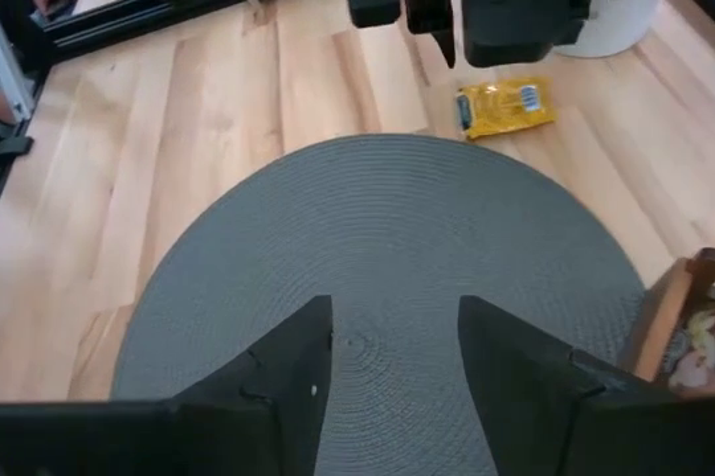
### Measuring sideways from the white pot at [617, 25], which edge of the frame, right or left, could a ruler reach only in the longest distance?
left

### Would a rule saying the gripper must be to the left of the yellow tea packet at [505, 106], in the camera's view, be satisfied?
yes

